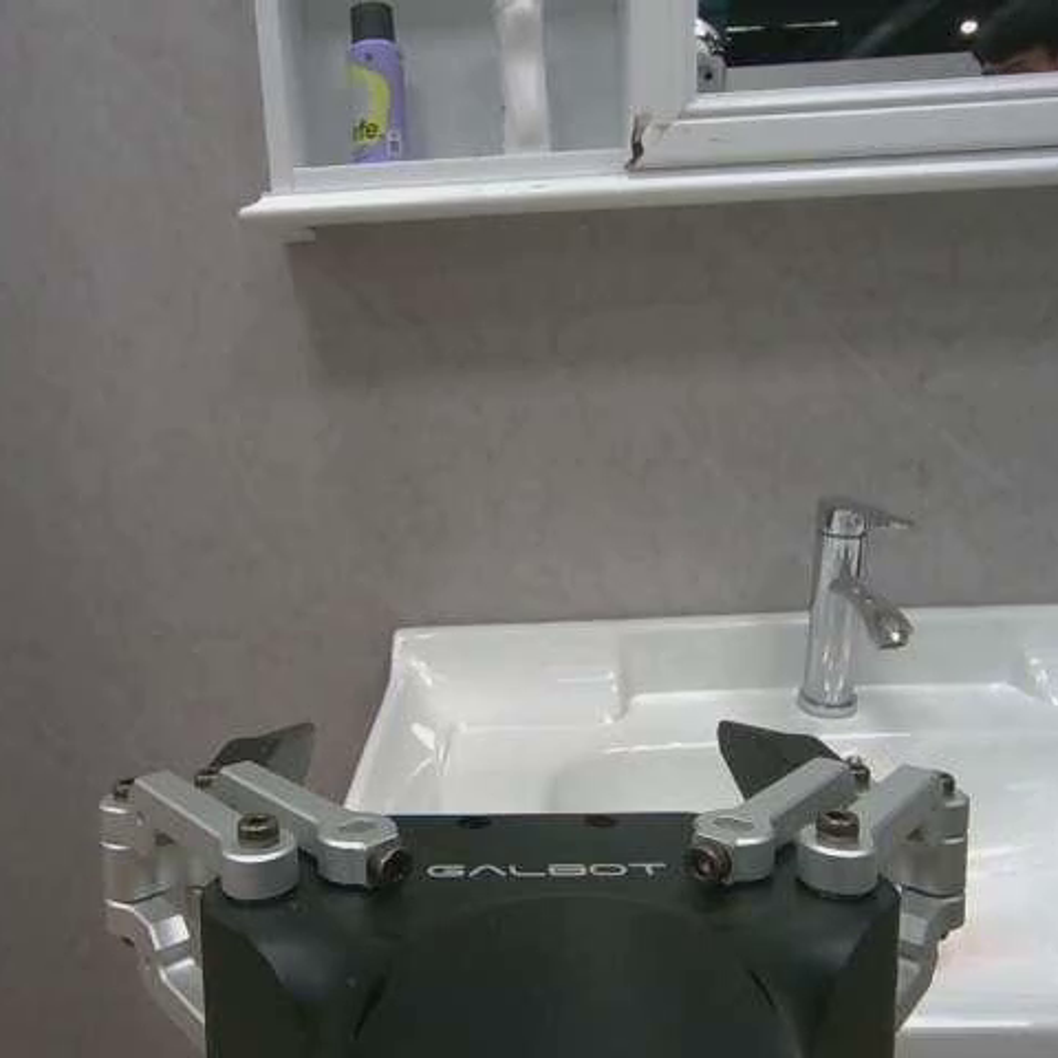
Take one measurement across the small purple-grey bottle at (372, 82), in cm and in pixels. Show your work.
Actual size ≈ 4.1 cm
Endpoints: (352, 83), (405, 81)
Size in the image = √((405 - 352)² + (83 - 81)²) = 53 px
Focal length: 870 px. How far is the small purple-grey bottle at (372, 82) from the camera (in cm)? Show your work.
Depth = focal length · actual size / size in the image = 870 · 4.1 / 53 = 67.3 cm
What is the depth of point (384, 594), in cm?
82.8
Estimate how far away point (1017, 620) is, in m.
0.79
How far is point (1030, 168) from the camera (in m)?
0.62
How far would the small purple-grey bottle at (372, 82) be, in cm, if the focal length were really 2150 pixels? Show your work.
Depth = focal length · actual size / size in the image = 2150 · 4.1 / 53 = 166.3 cm
